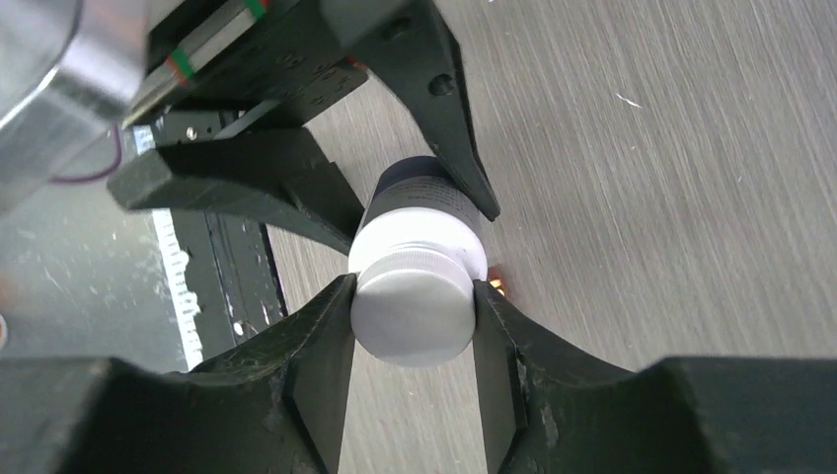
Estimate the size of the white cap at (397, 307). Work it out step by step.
True size ≈ 3.7 cm
Endpoints: (351, 307), (473, 307)
Apparent size = 473 - 351 = 122 px
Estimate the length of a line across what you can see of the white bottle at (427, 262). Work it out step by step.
True size ≈ 4.9 cm
Endpoints: (348, 262), (486, 262)
Apparent size = 486 - 348 = 138 px
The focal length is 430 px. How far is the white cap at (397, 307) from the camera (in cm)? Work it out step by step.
Depth = focal length * true size / apparent size = 430 * 3.7 / 122 = 13.0 cm
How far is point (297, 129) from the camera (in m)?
0.190
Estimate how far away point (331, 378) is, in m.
0.106
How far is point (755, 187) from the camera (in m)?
0.354
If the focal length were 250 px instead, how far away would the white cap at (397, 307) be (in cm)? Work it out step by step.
Depth = focal length * true size / apparent size = 250 * 3.7 / 122 = 7.6 cm
